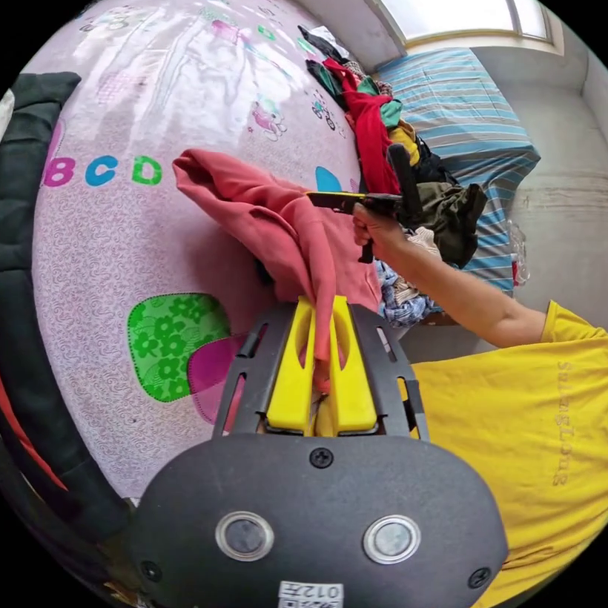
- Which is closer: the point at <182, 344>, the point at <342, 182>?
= point at <182, 344>
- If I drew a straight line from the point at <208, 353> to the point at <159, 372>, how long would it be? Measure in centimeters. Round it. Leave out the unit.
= 7
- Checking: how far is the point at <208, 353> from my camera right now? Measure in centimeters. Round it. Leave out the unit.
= 26
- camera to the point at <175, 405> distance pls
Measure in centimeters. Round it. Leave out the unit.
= 22
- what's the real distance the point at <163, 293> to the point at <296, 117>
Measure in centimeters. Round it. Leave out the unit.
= 54
